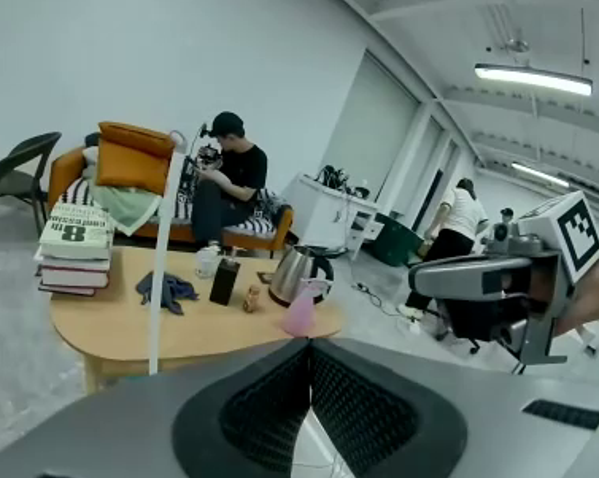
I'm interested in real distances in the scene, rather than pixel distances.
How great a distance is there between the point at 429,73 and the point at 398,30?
92.2 cm

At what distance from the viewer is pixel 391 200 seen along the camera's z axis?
375.2 cm

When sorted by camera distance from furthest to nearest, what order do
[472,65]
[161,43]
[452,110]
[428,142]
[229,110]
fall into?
[428,142] > [452,110] > [472,65] > [229,110] > [161,43]

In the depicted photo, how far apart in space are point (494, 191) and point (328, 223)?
4.711 metres

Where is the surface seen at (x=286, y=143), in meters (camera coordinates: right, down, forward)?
(-0.134, -0.981, 2.353)

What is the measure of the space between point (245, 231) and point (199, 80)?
131.9 cm

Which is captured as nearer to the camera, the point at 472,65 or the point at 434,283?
the point at 434,283

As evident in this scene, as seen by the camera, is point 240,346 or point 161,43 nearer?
point 240,346

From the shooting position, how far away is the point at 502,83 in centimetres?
210.6

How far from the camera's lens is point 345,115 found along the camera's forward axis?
8.771 ft

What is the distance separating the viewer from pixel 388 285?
262.6 centimetres

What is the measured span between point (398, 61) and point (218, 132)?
2.738 metres

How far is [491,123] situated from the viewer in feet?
10.542

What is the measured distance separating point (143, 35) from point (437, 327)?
3547 millimetres

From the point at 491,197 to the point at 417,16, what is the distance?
443.1 centimetres

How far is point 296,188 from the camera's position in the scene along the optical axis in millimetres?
2560

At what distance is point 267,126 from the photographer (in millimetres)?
2164

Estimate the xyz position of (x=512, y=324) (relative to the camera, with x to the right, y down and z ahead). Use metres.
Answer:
(0.192, 0.082, 0.170)

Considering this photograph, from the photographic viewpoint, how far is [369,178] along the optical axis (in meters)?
3.410

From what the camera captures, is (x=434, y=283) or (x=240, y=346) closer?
(x=434, y=283)

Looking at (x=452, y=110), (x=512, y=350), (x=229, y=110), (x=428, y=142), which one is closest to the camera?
(x=512, y=350)

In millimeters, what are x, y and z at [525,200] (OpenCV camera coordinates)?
(4904, -756, 4007)

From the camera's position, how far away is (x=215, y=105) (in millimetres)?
1828
